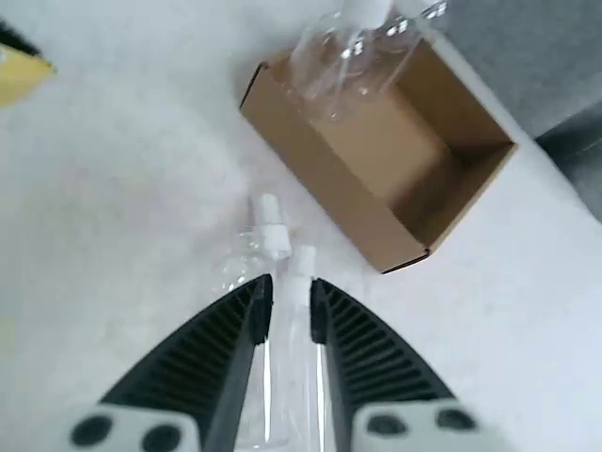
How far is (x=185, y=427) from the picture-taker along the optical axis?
2.82 inches

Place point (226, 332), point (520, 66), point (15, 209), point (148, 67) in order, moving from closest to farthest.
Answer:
point (226, 332) → point (15, 209) → point (148, 67) → point (520, 66)

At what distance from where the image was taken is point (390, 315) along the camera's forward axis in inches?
11.29

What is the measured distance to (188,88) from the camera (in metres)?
0.280

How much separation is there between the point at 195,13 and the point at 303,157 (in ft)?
0.446

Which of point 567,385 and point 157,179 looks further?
point 567,385

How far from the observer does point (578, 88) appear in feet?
1.262

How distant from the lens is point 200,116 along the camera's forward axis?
0.277m

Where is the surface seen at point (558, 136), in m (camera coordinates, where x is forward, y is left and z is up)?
(0.420, -0.245, 0.089)

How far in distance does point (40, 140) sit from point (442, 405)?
0.790ft

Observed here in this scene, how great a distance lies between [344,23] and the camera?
22.2cm

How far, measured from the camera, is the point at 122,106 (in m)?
0.256

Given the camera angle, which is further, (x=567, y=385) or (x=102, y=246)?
(x=567, y=385)

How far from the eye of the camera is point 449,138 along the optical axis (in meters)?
0.363

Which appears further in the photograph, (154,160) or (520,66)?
(520,66)

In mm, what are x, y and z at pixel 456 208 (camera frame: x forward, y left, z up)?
(286, -99, 12)

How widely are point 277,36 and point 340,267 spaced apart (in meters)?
0.188

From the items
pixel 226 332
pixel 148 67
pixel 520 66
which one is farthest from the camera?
pixel 520 66

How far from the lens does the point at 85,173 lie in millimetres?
233

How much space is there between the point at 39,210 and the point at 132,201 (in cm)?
4.5

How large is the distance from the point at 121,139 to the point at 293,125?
102mm

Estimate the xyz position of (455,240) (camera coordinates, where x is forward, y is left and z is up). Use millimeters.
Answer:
(335, -115, -11)

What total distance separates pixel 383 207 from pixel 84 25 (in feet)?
0.712
